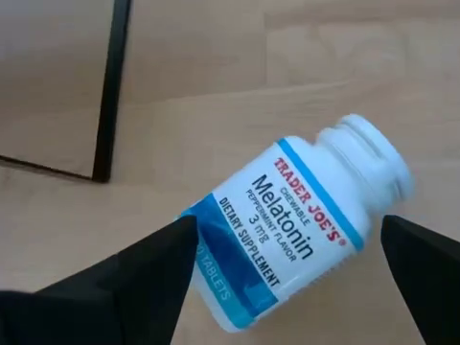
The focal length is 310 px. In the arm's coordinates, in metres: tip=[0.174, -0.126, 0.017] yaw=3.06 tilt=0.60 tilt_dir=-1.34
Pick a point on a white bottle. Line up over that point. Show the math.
White bottle: at (284, 216)
Spot straight below the gripper: (289, 227)
Error right in the picture ≈ 0.000 m
Error up in the picture ≈ 0.003 m
Picture right, in the arm's axes = (cos(yaw), sin(yaw)) = (cos(3.06), sin(3.06)) = (-0.997, 0.082)
Picture up, in the arm's axes = (-sin(yaw), cos(yaw)) = (-0.082, -0.997)
Move = error right · picture right + error up · picture up = 0.000 · (-0.997, 0.082) + 0.003 · (-0.082, -0.997) = (0.000, -0.003) m
Goal = tip + move = (0.174, -0.126) + (0.000, -0.003) = (0.174, -0.129) m
Distance to move = √(0.000² + (-0.003)²) = 0.003 m
Lined up to begin with (within 0.02 m)? 0.003 < 0.02, so yes
